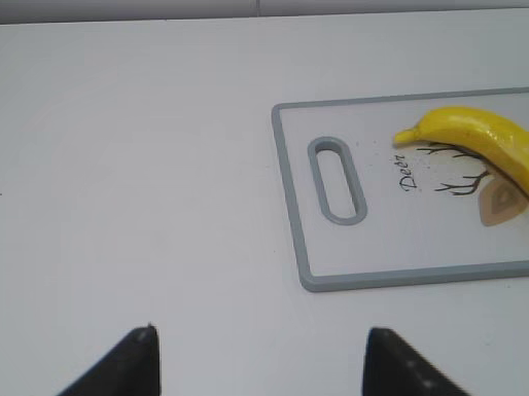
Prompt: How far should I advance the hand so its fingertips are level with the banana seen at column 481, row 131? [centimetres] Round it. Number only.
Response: 36

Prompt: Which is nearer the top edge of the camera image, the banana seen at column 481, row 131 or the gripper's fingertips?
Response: The banana seen at column 481, row 131

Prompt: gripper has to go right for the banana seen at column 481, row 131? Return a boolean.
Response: True

